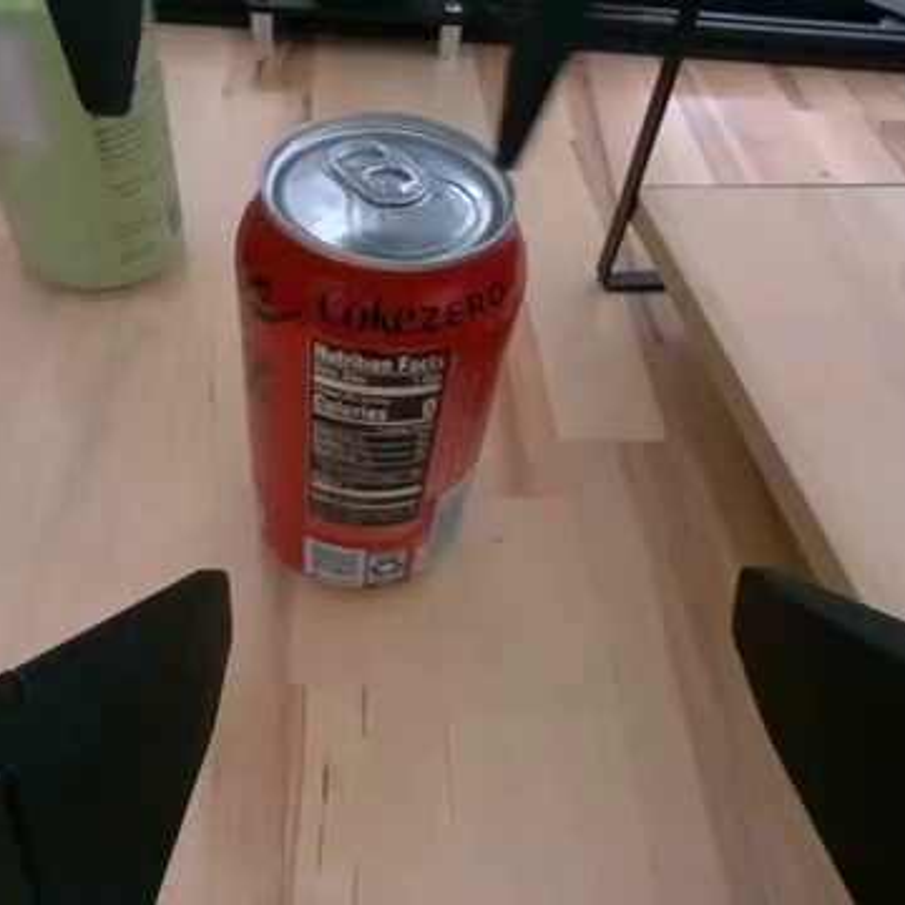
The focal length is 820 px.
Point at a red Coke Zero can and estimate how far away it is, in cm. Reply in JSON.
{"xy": [380, 353], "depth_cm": 16.9}
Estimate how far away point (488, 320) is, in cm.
17.6
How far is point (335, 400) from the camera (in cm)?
18.0
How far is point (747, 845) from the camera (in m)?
0.21
